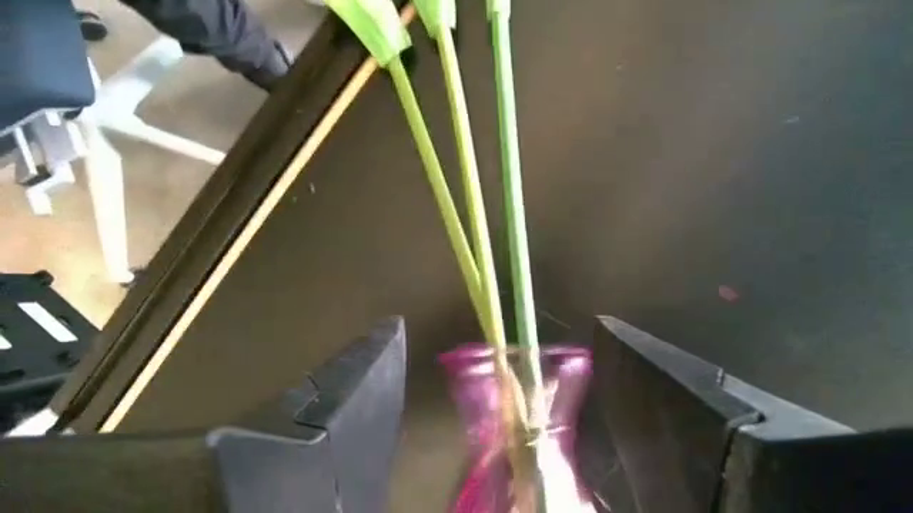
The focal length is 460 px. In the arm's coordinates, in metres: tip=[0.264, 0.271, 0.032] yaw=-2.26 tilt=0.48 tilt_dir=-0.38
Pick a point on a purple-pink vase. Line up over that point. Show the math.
Purple-pink vase: pixel (478, 392)
Where the gripper would land: (515, 327)
Error right in the image ~ -0.011 m
Error up in the image ~ -0.020 m
Image right, in the arm's axes = (cos(yaw), sin(yaw)) = (cos(-2.26), sin(-2.26)) = (-0.636, -0.772)
Image up, in the arm's axes = (-sin(yaw), cos(yaw)) = (0.772, -0.636)
Move = error right * image right + error up * image up = -0.011 * (-0.636, -0.772) + (-0.020) * (0.772, -0.636) = (-0.008, 0.021) m
Goal = tip + move = (0.264, 0.271) + (-0.008, 0.021) = (0.256, 0.292) m
Distance to move = sqrt((-0.008)**2 + 0.021**2) = 0.022 m
Lined up already (within 0.02 m)? 0.022 >= 0.02, so no
